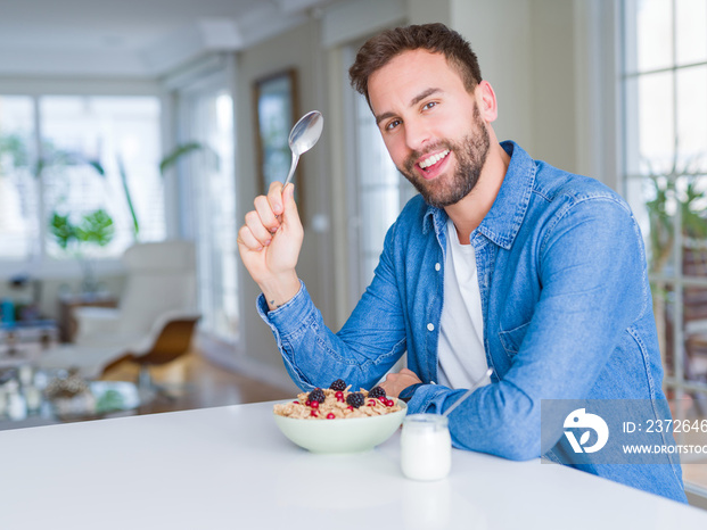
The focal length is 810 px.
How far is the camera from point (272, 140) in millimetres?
5486

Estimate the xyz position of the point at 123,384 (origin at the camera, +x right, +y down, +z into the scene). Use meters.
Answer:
(-1.21, 0.63, 4.28)

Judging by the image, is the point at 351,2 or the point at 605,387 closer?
the point at 605,387

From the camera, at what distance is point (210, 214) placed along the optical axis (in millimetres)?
7086

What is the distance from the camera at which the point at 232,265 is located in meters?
6.54

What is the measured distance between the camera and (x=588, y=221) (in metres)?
1.20

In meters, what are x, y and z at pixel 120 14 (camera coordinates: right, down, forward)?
(-1.68, -1.80, 5.83)

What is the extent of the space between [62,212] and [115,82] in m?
1.32

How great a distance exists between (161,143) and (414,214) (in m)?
6.54

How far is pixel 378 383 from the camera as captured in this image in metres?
1.54

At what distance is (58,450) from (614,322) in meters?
0.82

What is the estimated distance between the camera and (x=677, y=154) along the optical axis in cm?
288

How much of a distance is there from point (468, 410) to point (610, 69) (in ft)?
7.68

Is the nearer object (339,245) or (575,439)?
(575,439)

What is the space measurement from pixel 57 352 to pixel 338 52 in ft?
8.33

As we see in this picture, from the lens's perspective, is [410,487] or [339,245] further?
[339,245]

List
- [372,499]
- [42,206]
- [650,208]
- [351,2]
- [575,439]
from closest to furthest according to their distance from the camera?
[372,499] < [575,439] < [650,208] < [351,2] < [42,206]

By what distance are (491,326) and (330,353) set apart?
0.97 ft

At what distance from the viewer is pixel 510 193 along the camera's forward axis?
136cm

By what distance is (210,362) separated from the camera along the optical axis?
6.73 metres

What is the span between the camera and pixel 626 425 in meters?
1.27

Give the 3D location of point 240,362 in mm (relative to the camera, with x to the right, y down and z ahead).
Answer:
(-861, 744, 6200)

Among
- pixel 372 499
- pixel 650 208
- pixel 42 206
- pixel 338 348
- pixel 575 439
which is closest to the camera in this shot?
pixel 372 499
